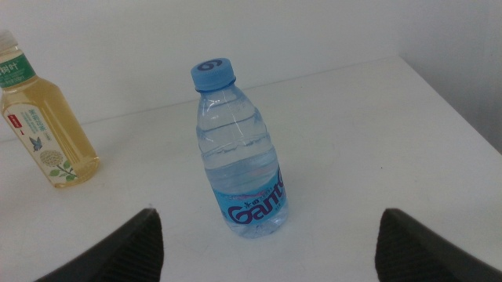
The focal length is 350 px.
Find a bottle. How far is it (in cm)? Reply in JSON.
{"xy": [238, 150], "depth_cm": 28.4}
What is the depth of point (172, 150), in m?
0.514
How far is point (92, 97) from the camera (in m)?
0.655
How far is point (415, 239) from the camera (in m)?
0.094
